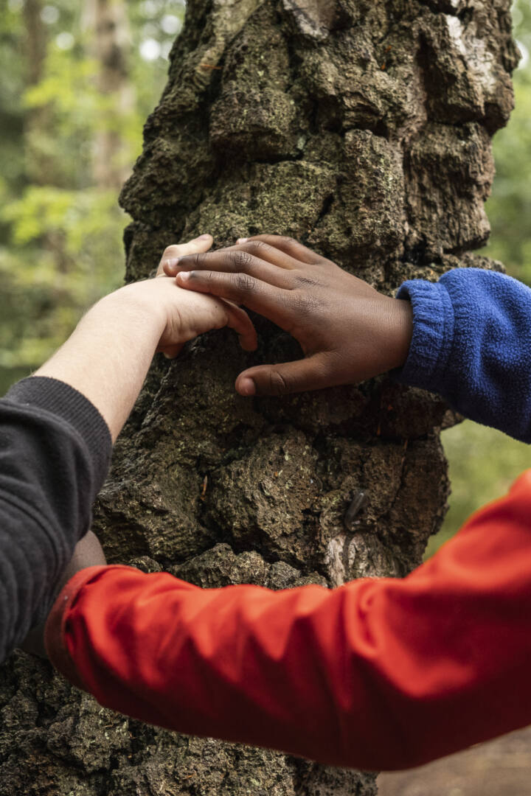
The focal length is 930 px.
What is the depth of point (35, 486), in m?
0.645
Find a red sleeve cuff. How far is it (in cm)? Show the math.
Position in the image: (62, 619)
Endpoints: (57, 668), (86, 567)
Size in the image = √((86 − 57)² + (668 − 567)²) = 105 px
Physical size ≈ 8.0 cm
Distance = focal length × physical size / size in the image = 930 × 8.0 / 105 = 70.9 cm
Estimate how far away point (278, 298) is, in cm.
82.5
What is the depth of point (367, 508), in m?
0.907
